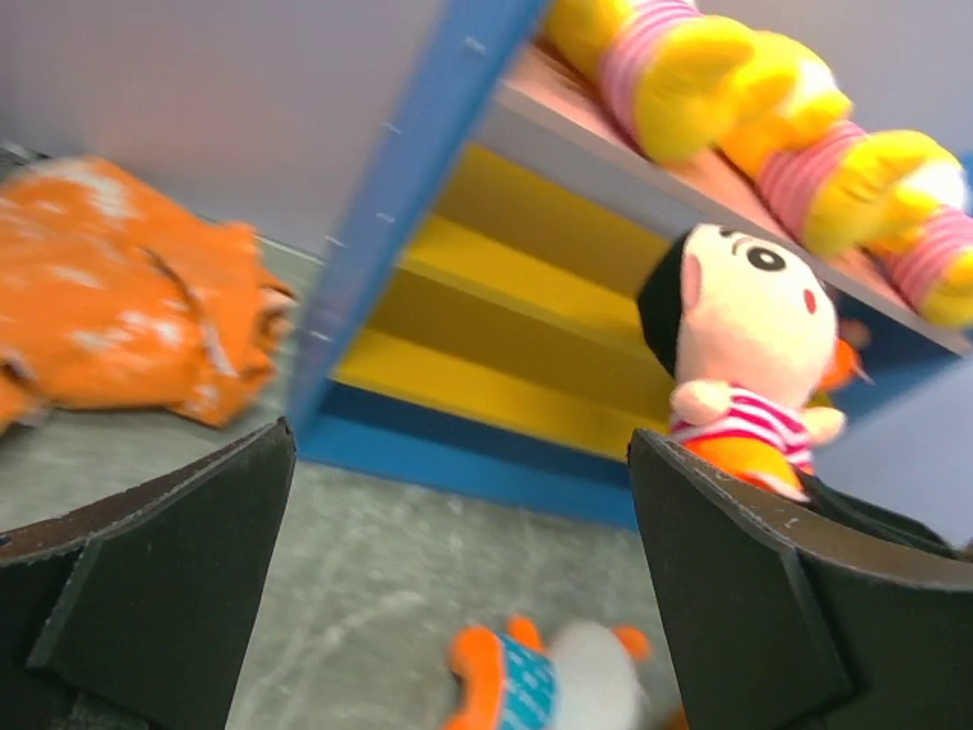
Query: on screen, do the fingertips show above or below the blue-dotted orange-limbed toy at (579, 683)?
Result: above
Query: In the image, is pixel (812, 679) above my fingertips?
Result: no
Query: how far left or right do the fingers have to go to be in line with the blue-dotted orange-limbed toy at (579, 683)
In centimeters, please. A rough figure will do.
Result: 9 centimeters right
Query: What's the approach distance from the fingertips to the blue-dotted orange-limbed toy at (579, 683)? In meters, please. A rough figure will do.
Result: 0.03 meters
